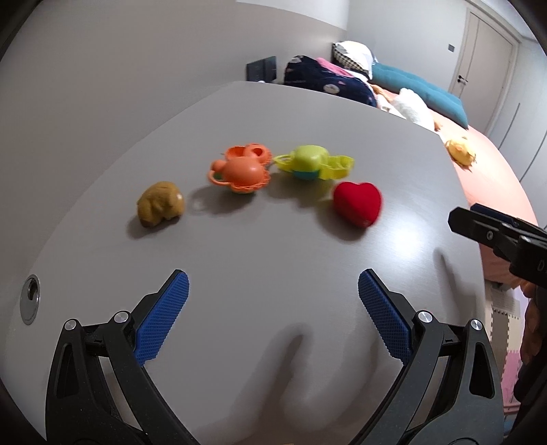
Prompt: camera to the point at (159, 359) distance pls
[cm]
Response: 10.4 centimetres.

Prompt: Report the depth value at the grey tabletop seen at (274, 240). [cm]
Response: 16.8 centimetres.

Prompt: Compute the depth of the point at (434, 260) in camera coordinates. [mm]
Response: 157 millimetres.

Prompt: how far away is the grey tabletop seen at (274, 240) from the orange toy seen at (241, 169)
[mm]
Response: 66 millimetres.

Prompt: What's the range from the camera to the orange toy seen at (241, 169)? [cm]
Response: 17.8 centimetres.

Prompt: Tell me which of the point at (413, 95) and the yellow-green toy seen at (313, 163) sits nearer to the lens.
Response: The yellow-green toy seen at (313, 163).

